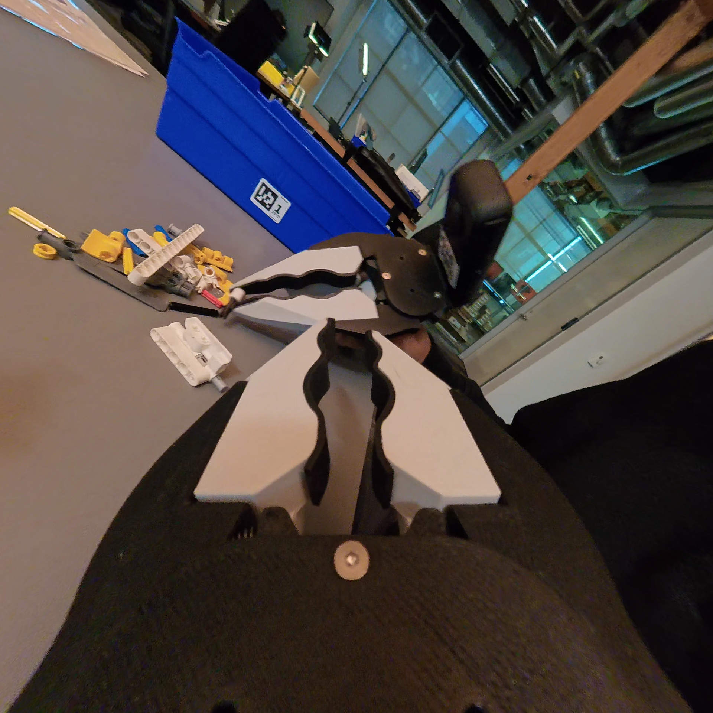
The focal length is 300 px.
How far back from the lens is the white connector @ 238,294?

0.206 m

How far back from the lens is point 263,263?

0.310 m

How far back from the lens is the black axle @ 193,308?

0.193 m

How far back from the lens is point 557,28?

3.071 m

